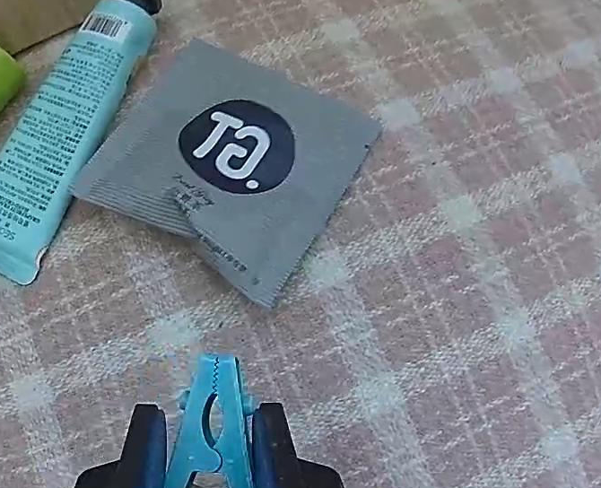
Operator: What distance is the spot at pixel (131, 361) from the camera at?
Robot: about 15.6 centimeters
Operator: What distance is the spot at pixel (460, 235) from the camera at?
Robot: about 17.2 centimeters
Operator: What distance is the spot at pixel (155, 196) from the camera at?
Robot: about 16.7 centimeters
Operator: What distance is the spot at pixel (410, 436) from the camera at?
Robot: about 15.2 centimeters
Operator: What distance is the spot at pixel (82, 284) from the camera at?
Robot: about 16.2 centimeters
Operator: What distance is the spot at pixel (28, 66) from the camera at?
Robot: about 19.0 centimeters
